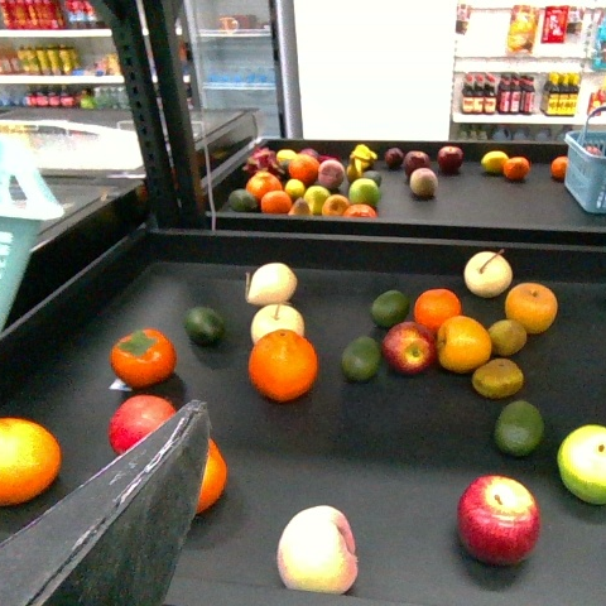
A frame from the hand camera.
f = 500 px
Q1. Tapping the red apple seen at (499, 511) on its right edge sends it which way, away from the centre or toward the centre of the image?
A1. toward the centre

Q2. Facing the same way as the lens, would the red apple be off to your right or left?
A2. right

